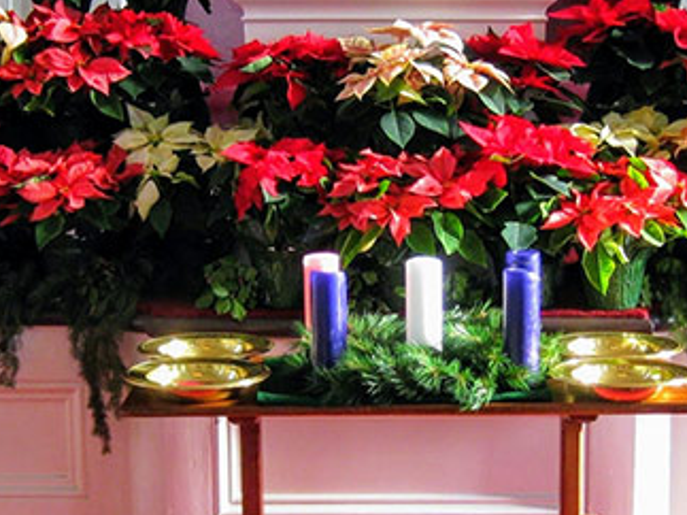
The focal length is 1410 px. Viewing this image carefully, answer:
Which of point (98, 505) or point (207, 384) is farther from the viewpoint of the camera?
point (98, 505)

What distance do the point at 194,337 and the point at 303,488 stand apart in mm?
527

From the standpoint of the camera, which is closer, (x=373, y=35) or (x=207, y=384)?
(x=207, y=384)

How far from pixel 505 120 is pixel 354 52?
369 mm

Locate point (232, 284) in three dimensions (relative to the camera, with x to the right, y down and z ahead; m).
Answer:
(-0.24, 0.06, 3.12)

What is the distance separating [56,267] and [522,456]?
3.75 ft

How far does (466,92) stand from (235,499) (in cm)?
104

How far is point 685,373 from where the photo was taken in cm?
257

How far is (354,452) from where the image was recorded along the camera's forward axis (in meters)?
3.17

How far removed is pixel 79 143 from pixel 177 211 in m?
0.28

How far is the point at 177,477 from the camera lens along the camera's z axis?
3.19 meters

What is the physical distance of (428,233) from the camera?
9.54 ft

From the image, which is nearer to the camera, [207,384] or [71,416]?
[207,384]

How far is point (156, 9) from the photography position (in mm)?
3390

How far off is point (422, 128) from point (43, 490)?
1.24 metres

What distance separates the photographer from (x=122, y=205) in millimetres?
3130

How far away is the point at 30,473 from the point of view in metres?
3.37

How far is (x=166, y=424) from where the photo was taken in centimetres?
319

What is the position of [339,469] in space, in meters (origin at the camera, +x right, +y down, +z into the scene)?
(-0.01, 0.48, 3.19)

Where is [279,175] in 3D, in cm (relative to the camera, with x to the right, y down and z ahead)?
(-13, -16, 286)

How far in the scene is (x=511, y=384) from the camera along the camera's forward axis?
2547mm
